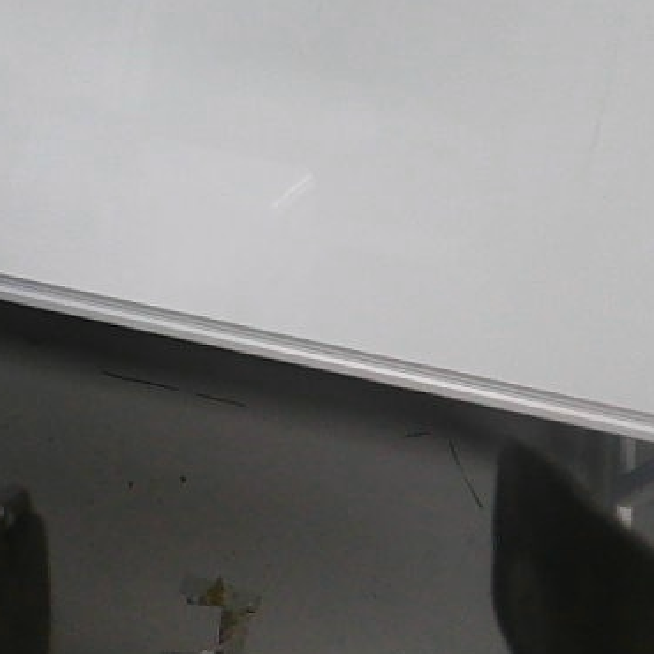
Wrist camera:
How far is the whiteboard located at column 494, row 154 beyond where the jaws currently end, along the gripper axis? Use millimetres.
The whiteboard located at column 494, row 154: 304 mm.
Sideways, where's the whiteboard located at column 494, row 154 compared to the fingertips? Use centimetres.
Approximately 10.3 cm to the right.
